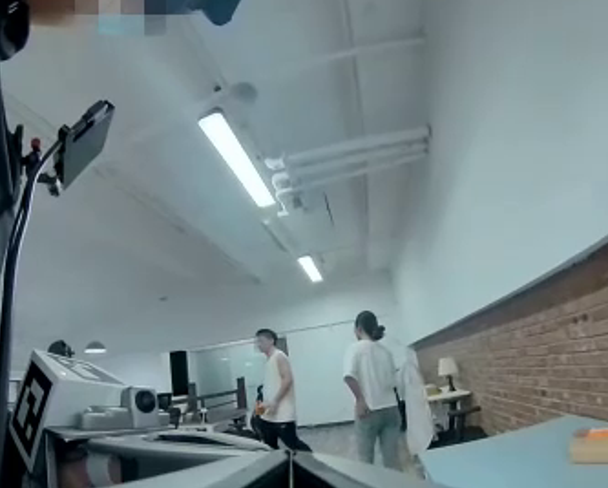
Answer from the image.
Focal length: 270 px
(1) Compare the depth of point (x=404, y=130) and point (x=320, y=381). Which is farther?
Solution: Point (x=320, y=381).
(2) Report the depth value at point (x=46, y=214).
Solution: 2.66 meters.
(3) Depth-wise, which is further back, point (x=517, y=403) or point (x=461, y=278)?
Solution: Point (x=461, y=278).
(4) What's the camera's distance to point (x=207, y=423)?
Solution: 2.75 meters.
(5) camera to point (x=513, y=297) distance pls
Solution: 1.48 meters.
